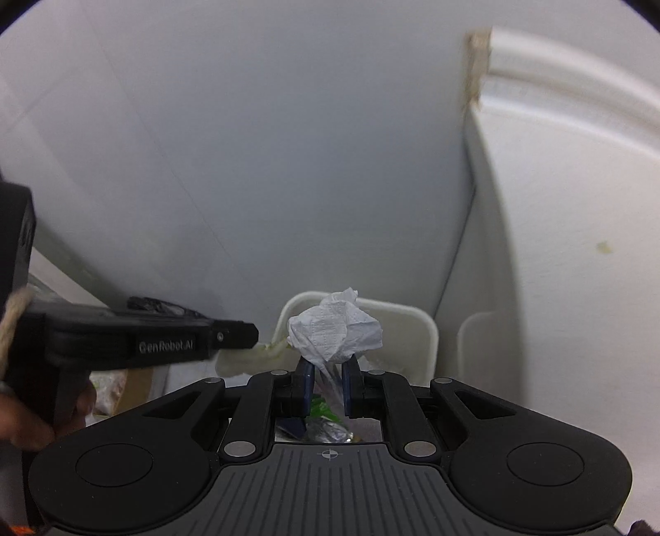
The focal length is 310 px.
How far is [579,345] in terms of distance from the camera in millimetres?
95

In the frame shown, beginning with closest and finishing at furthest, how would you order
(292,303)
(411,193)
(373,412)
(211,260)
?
(373,412) < (411,193) < (292,303) < (211,260)

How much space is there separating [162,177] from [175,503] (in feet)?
1.241

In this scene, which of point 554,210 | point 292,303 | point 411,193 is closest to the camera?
point 554,210

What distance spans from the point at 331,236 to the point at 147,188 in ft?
0.840

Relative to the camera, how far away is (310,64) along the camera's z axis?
19.1cm

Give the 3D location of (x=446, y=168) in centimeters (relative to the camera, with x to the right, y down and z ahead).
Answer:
(10.4, -11.0, 25.6)

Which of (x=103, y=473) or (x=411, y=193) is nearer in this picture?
(x=103, y=473)

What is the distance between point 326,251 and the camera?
409mm

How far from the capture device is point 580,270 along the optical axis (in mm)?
110

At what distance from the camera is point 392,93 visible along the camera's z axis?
0.204m

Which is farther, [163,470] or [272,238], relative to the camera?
[272,238]

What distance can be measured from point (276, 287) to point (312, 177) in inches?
10.48

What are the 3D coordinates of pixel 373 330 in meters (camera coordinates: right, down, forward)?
(0.016, 0.017, 0.125)

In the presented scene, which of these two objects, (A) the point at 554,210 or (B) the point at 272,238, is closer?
(A) the point at 554,210

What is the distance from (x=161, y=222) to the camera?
40.9 cm

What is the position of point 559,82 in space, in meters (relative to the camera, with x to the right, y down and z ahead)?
(0.167, -0.152, 0.142)

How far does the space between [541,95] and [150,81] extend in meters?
0.333

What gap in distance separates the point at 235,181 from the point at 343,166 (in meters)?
0.124

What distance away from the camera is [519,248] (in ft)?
0.426

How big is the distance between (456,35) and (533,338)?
0.202 metres

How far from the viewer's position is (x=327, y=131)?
0.809 feet

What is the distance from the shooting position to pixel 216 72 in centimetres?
19.9
